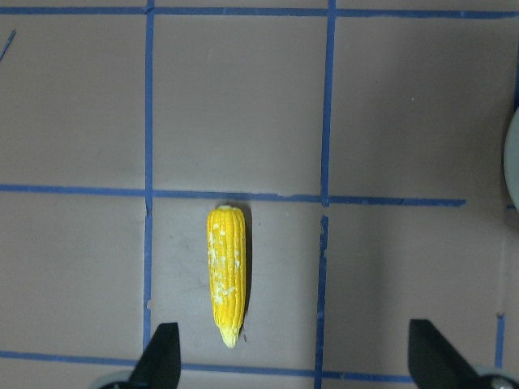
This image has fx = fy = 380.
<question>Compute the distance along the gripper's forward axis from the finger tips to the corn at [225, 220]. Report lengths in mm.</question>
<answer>311 millimetres</answer>
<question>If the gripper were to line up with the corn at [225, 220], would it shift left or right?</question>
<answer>Left</answer>
